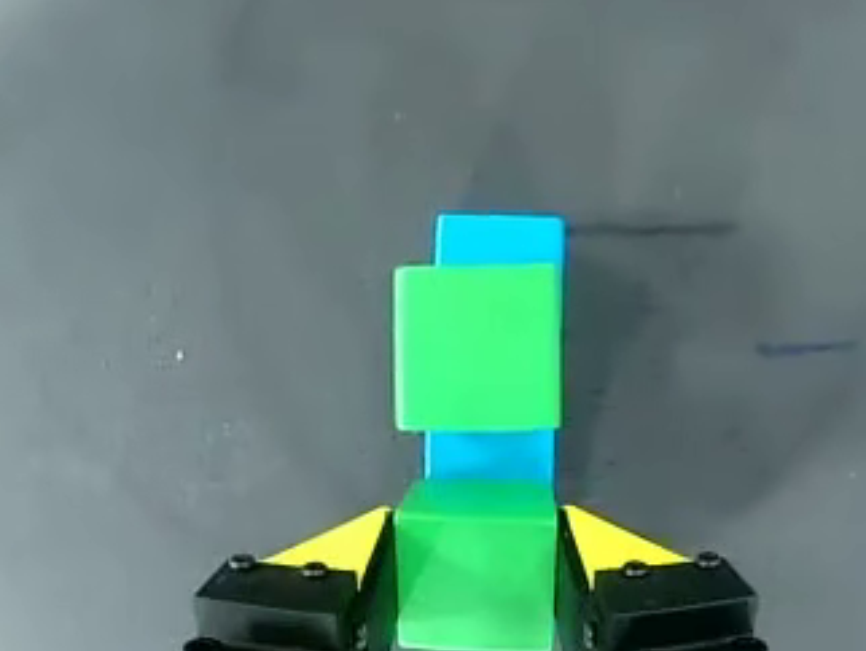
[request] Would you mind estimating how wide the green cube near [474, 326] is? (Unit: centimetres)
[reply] 2.9 cm.
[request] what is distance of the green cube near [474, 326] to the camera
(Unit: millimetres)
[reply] 101 mm.
